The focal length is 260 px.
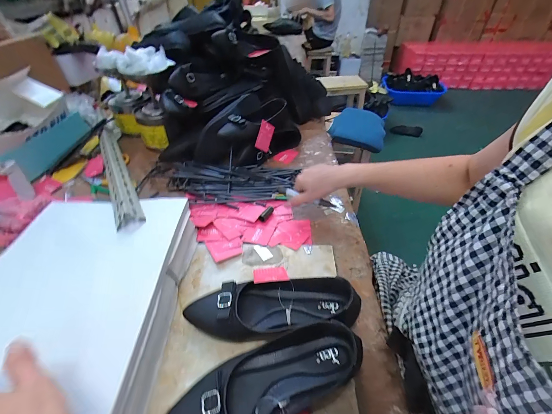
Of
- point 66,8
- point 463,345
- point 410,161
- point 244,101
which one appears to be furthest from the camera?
point 66,8

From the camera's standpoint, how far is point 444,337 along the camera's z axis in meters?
0.245

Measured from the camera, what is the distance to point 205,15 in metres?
0.757

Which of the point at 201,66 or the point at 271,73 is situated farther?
the point at 271,73

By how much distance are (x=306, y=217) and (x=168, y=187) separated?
0.368m

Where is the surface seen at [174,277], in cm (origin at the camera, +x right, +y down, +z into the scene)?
(-16.4, 11.4, 42.3)

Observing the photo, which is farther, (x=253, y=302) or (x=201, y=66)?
(x=201, y=66)

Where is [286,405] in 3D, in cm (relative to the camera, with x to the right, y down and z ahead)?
(1.2, 23.1, 30.5)

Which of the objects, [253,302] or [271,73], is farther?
[271,73]

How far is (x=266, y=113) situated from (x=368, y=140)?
30.26 inches

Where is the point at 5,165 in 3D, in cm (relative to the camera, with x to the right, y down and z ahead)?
(-63.0, -9.6, 61.1)

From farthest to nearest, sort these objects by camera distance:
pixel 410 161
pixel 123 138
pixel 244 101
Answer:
pixel 123 138, pixel 244 101, pixel 410 161

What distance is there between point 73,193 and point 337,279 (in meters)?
0.683

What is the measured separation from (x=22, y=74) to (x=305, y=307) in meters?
0.924

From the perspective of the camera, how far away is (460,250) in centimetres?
25.0

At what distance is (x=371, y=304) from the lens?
1.392 feet

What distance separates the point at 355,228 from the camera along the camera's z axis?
1.816ft

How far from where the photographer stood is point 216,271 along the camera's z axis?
465 mm

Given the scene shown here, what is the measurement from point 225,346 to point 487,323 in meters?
0.312

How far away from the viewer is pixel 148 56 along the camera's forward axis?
27.35 inches

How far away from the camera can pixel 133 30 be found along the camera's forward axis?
117.2 centimetres

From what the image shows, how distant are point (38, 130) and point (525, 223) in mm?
986

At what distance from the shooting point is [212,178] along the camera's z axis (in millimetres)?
671
